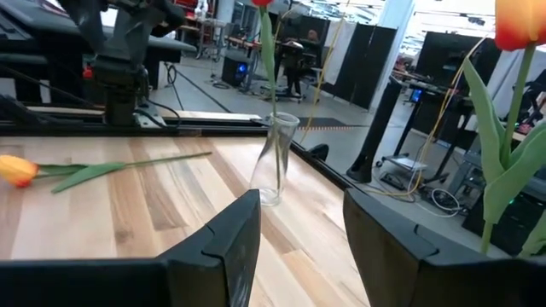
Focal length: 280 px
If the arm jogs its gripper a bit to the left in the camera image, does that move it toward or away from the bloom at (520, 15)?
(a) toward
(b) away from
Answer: (b)
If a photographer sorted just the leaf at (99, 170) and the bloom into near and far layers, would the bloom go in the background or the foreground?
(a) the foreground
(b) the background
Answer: (a)
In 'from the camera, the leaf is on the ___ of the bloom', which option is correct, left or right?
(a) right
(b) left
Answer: (b)
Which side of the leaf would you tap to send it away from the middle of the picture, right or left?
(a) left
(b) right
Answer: (b)
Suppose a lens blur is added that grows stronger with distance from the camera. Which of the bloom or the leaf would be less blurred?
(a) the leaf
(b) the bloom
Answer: (b)
